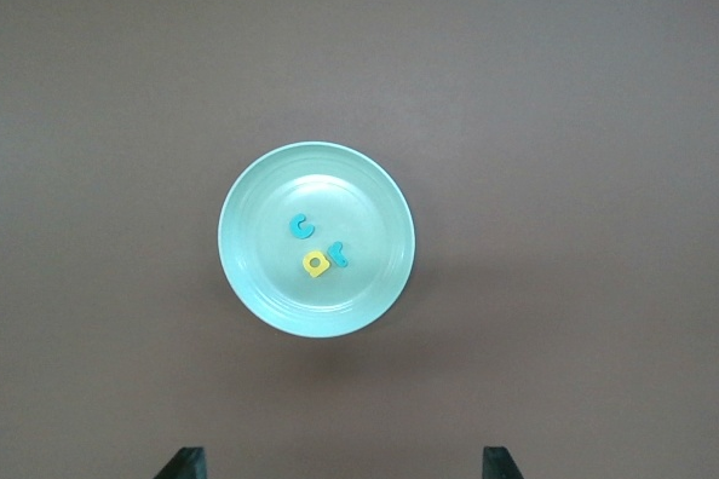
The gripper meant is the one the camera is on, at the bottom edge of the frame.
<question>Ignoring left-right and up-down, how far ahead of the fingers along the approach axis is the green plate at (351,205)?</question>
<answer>32.7 centimeters</answer>
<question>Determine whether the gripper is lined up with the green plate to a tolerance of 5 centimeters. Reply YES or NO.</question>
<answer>NO</answer>
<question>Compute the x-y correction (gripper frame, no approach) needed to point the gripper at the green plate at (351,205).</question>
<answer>left 1.5 centimeters and up 11.1 centimeters</answer>
